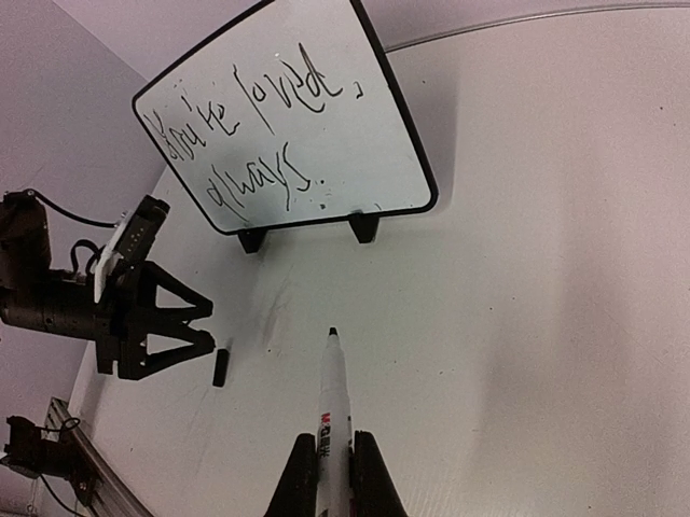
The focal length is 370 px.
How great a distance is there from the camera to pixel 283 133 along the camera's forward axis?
31.2cm

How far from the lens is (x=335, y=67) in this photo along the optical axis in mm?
246

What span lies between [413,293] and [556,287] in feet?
0.39

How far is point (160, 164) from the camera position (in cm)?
82.0

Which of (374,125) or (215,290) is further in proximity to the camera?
(215,290)

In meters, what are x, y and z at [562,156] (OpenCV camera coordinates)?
(0.199, -0.091, 0.278)

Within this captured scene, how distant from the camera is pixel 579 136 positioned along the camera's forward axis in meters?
0.28

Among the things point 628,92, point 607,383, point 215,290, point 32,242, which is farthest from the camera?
point 215,290

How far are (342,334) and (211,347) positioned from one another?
0.12 m

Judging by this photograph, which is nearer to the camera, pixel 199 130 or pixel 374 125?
pixel 374 125

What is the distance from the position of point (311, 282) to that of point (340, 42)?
23.0 centimetres

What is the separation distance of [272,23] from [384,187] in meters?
0.16

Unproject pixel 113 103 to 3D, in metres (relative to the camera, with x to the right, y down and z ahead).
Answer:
(-0.517, -0.361, 0.703)

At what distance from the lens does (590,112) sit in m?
0.28

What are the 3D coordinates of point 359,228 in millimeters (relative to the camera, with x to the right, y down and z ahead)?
(21, -28, 346)

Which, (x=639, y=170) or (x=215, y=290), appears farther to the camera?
(x=215, y=290)

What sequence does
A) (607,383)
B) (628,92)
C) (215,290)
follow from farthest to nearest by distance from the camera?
1. (215,290)
2. (628,92)
3. (607,383)

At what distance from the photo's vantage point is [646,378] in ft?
0.57

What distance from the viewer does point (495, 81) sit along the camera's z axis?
0.36 m

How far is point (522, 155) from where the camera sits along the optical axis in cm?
30.2

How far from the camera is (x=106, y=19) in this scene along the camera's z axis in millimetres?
585

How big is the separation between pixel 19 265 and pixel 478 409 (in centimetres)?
35.6

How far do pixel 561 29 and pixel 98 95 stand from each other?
88.7 cm
